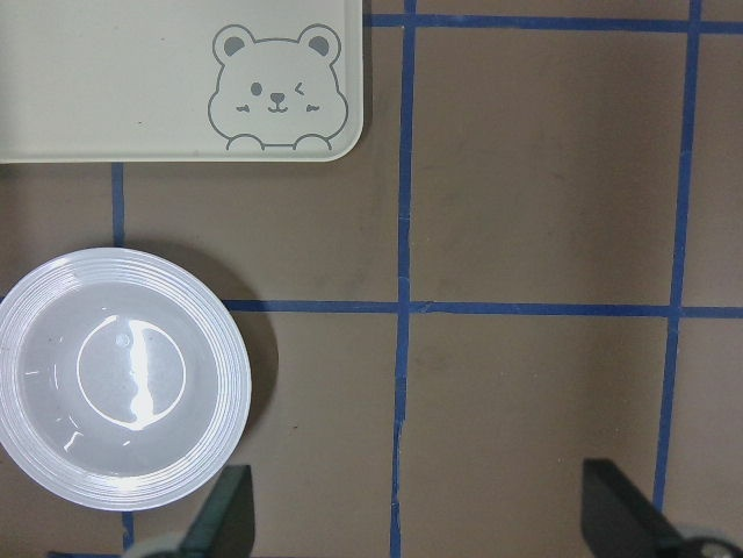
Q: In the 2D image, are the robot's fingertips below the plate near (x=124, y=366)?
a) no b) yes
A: b
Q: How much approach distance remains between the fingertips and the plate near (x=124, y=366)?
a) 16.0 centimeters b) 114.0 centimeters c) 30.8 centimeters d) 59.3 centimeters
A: c
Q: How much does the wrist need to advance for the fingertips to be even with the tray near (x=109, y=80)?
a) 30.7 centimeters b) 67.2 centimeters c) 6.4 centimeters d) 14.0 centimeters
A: a
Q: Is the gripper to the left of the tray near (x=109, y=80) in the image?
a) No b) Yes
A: a
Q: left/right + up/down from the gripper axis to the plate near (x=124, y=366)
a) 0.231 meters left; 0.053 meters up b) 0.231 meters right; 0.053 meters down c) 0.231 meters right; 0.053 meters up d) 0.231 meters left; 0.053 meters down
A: d
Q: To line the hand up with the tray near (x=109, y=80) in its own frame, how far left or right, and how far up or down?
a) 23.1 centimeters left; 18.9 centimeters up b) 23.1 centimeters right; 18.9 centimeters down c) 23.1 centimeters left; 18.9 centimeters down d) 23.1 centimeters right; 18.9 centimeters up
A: a
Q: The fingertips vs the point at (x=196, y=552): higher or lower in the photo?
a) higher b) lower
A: a
